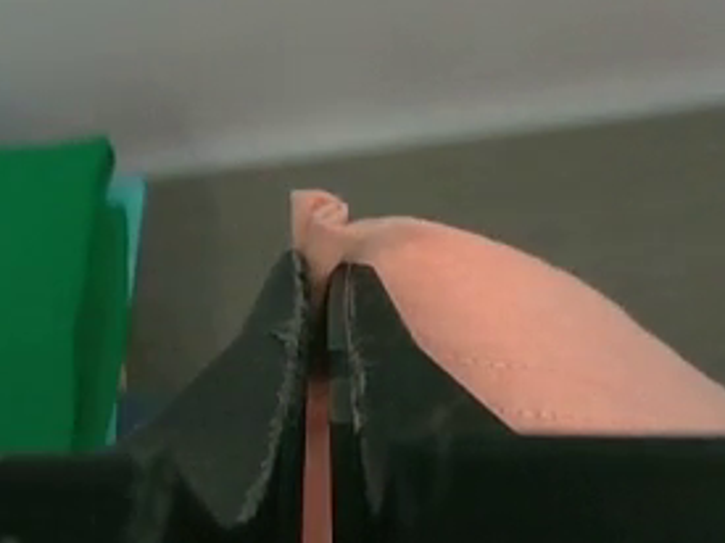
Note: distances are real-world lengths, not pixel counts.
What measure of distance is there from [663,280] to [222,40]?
32.2 centimetres

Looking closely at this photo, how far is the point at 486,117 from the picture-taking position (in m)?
0.733

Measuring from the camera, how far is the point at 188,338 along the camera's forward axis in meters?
0.661

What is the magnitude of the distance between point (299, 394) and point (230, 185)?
627 mm

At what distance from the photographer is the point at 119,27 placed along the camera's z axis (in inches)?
23.91

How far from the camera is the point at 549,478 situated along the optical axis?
35mm

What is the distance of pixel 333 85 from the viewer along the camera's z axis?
27.00 inches

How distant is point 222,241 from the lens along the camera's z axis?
0.694 metres

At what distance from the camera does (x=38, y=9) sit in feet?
1.916

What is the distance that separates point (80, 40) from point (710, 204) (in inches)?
16.85

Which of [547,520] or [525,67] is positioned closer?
[547,520]

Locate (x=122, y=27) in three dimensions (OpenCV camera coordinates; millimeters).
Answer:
(-144, -146, 608)

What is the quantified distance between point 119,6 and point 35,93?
9.5 centimetres

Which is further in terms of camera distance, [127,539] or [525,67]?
[525,67]

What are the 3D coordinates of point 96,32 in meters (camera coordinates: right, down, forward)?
(-0.161, -0.144, 0.609)

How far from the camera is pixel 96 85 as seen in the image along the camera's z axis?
650mm

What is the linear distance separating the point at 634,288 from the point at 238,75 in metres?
0.290

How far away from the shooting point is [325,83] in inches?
26.84

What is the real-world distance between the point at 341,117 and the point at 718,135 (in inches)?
10.59

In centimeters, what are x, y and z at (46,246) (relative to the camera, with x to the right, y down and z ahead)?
(-15.7, -1.3, 51.3)

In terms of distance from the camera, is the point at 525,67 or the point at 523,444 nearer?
the point at 523,444
